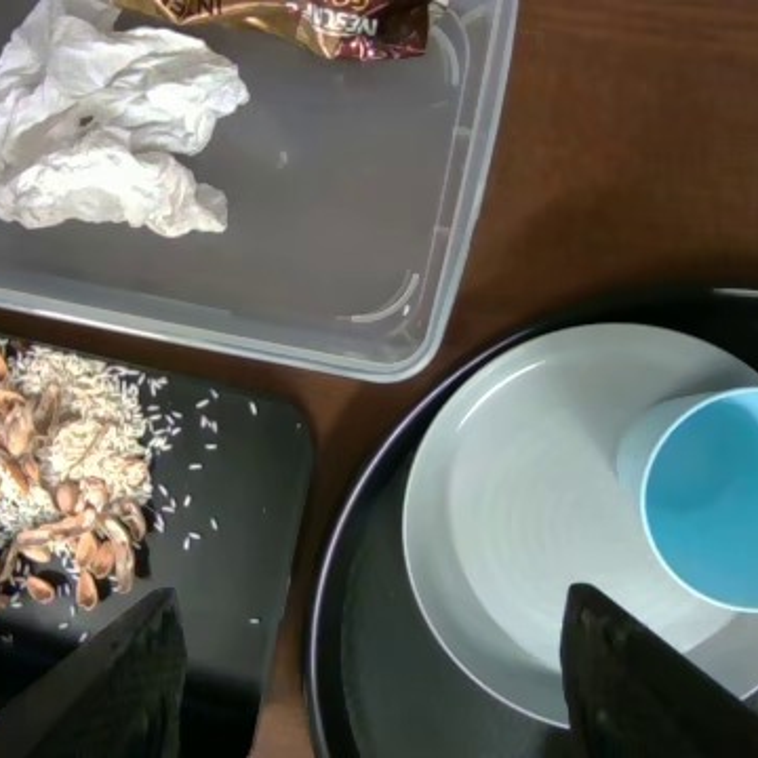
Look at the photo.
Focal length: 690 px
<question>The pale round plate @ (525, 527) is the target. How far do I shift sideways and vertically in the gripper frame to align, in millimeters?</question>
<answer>72 mm to the right, 138 mm down</answer>
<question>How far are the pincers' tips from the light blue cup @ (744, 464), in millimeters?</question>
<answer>approx. 246 mm</answer>
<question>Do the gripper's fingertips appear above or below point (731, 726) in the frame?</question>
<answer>above</answer>
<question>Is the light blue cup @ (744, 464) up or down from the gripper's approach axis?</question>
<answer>down</answer>
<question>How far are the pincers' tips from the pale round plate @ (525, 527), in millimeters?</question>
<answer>approx. 250 mm</answer>
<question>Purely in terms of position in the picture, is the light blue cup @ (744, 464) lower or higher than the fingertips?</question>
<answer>higher</answer>
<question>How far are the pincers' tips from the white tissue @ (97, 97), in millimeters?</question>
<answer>approx. 318 mm</answer>
